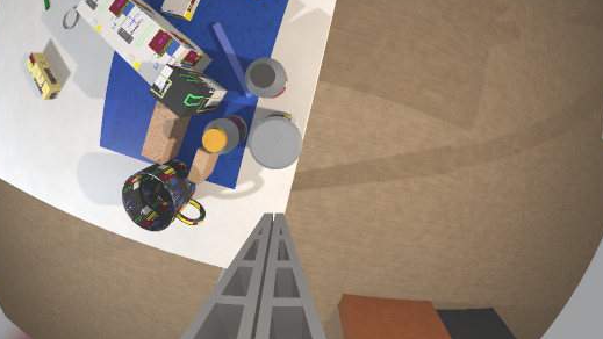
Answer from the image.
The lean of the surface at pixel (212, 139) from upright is 90°.
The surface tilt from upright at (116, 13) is 90°.
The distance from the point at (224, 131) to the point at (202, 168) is 7.7cm.
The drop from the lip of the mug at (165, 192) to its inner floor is 9.9cm.
